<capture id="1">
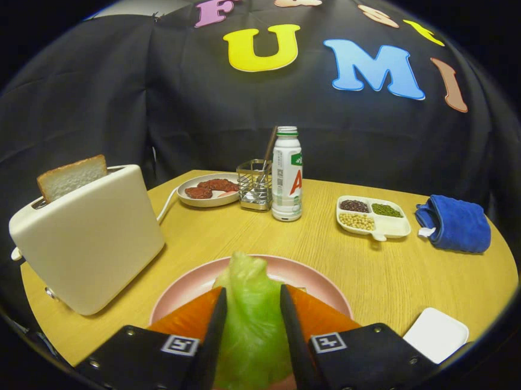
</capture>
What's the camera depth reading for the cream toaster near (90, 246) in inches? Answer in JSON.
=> {"estimate_in": 6.4}
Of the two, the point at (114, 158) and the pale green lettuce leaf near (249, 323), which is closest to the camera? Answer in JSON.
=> {"estimate": "pale green lettuce leaf near (249, 323)"}
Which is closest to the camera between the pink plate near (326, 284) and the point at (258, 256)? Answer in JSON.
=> {"estimate": "pink plate near (326, 284)"}
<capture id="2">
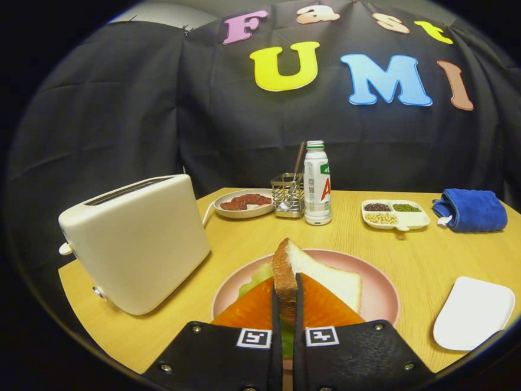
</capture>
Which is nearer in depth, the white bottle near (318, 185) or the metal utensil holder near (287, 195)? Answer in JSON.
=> {"estimate": "white bottle"}
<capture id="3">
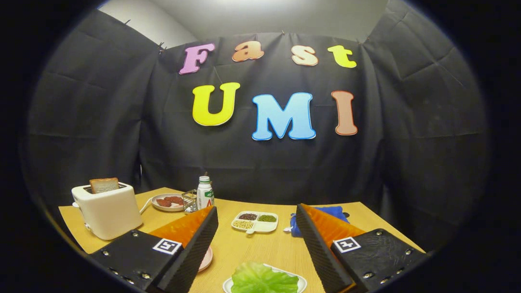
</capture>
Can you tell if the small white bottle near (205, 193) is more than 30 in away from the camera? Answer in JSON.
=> {"estimate": false}
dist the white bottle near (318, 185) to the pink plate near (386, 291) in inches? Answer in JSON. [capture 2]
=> {"estimate_in": 10.8}
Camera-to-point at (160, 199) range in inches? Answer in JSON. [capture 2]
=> {"estimate_in": 9.4}
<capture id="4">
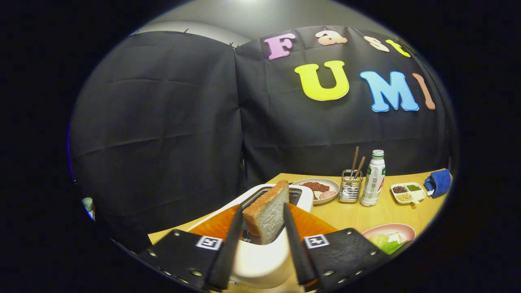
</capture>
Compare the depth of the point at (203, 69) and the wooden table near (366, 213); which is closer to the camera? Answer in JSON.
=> {"estimate": "wooden table near (366, 213)"}
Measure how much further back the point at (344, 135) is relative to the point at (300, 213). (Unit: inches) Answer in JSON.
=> {"estimate_in": 19.7}
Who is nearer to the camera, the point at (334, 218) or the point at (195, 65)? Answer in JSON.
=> {"estimate": "point at (334, 218)"}
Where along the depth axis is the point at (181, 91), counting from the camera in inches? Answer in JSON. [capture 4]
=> {"estimate_in": 22.4}
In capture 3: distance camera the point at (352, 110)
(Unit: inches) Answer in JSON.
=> {"estimate_in": 32.1}
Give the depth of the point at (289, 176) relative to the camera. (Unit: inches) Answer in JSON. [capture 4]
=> {"estimate_in": 28.8}
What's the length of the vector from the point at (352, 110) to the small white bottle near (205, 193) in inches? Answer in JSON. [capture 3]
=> {"estimate_in": 36.2}
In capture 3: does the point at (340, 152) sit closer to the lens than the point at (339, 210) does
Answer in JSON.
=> {"estimate": false}
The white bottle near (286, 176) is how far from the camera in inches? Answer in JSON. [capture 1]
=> {"estimate_in": 14.0}
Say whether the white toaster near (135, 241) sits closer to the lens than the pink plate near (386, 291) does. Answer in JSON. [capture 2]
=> {"estimate": false}
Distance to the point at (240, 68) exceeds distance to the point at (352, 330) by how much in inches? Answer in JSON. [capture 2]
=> {"estimate_in": 26.2}
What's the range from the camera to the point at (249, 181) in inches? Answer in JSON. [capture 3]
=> {"estimate_in": 33.8}
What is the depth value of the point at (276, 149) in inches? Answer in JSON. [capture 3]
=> {"estimate_in": 33.7}
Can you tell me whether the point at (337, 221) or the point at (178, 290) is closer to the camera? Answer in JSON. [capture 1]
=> {"estimate": "point at (178, 290)"}
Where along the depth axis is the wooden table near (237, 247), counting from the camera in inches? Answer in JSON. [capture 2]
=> {"estimate_in": 14.7}
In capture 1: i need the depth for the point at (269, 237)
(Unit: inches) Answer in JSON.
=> {"estimate_in": 13.6}
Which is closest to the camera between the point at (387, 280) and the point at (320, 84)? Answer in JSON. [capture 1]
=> {"estimate": "point at (387, 280)"}
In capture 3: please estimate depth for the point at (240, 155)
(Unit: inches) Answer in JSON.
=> {"estimate_in": 34.4}
